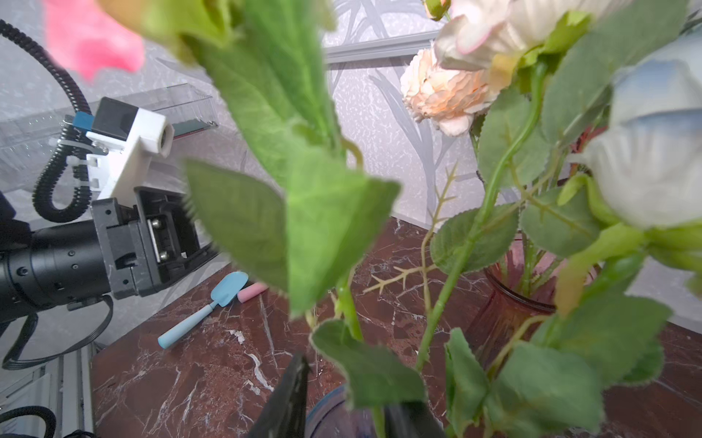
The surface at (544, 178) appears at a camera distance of 12.1 centimetres.
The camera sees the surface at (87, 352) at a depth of 52.5 centimetres.
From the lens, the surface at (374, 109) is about 62.9 centimetres away.
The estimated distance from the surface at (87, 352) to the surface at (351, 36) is 87.0 centimetres.
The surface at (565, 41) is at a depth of 10.0 centimetres.
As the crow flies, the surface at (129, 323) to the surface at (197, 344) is 25.3 centimetres.
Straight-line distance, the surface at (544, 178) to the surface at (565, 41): 5.3 centimetres.
